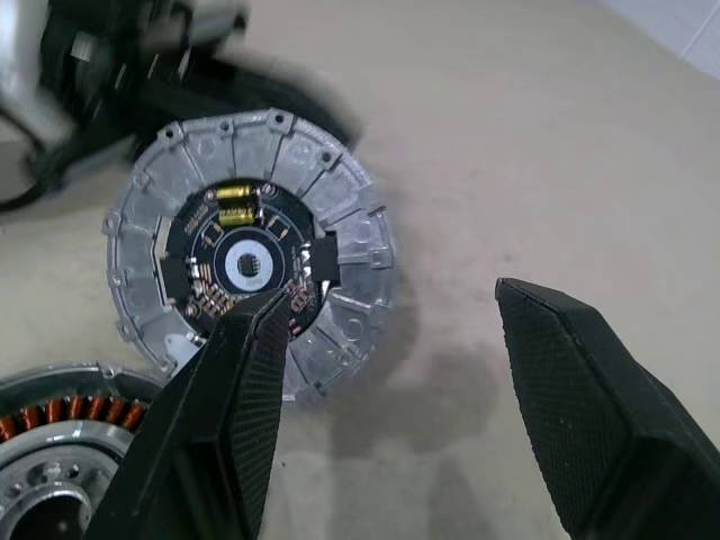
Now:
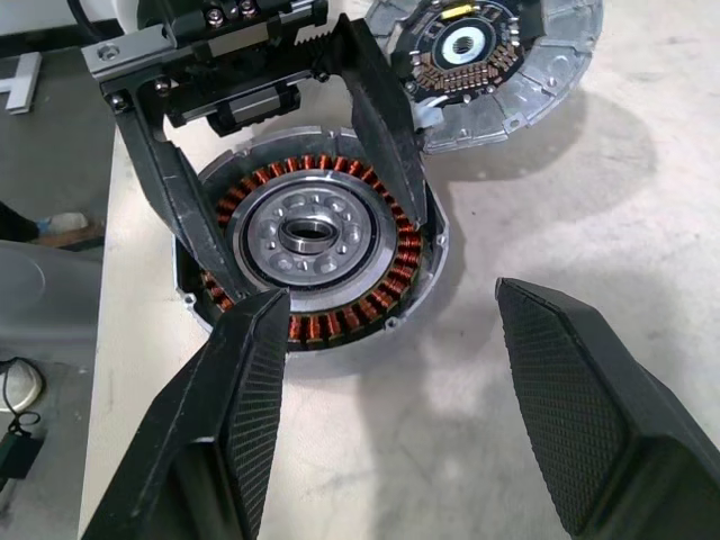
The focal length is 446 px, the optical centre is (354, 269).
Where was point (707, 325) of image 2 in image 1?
out of view
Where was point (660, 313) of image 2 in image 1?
out of view
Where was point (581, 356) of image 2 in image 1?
on the gripper
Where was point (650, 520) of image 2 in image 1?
on the gripper
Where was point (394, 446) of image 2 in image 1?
out of view
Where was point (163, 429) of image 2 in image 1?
on the gripper
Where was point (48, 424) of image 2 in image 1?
out of view
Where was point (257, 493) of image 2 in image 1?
on the gripper
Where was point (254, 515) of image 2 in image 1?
on the gripper
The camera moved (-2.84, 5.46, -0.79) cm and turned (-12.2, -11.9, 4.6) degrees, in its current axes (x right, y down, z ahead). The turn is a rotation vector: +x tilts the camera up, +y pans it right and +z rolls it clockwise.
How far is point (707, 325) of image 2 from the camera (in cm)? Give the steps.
Match in image 1: out of view, so can't triangulate
Depth ≈ 15.9 cm
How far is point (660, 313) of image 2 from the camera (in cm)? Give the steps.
Match in image 1: out of view, so can't triangulate
Depth ≈ 16.3 cm
